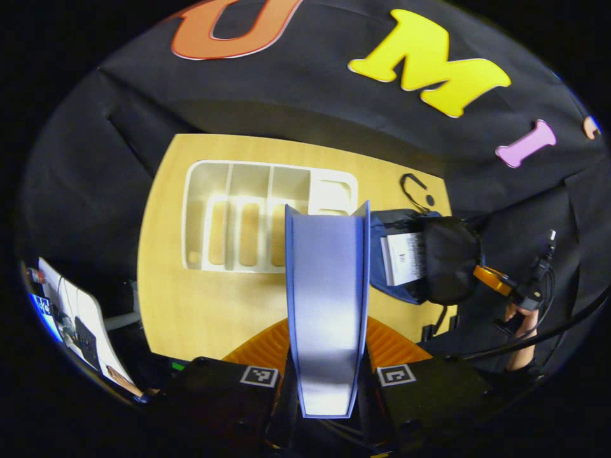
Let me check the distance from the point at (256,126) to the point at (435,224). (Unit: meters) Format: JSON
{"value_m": 0.612}
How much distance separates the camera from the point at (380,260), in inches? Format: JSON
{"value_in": 22.1}
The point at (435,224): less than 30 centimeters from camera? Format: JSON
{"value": false}
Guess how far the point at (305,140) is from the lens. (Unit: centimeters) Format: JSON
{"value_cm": 60.9}
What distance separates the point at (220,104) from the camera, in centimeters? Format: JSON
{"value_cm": 40.9}
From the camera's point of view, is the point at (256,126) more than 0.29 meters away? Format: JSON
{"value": true}
